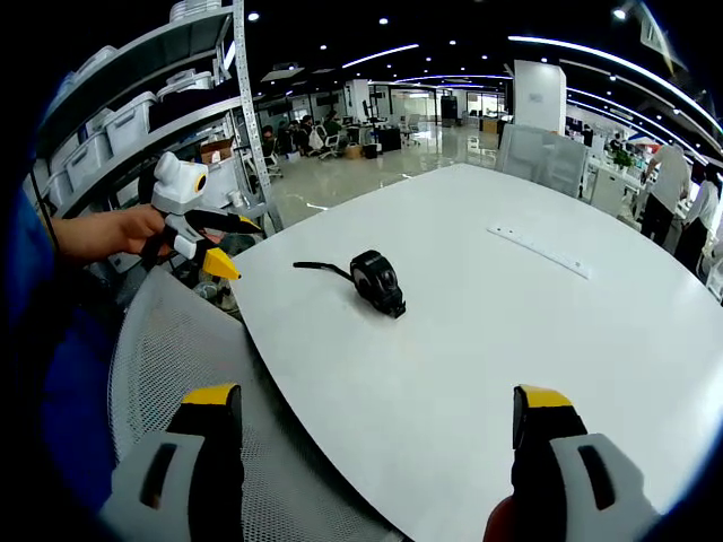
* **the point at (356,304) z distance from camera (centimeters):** 41.6
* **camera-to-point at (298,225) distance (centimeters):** 69.3
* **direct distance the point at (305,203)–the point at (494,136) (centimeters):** 470.9
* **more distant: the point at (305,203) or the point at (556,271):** point at (305,203)
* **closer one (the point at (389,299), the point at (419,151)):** point at (389,299)
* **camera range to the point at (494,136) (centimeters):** 439.5
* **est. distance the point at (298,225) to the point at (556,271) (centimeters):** 69.8
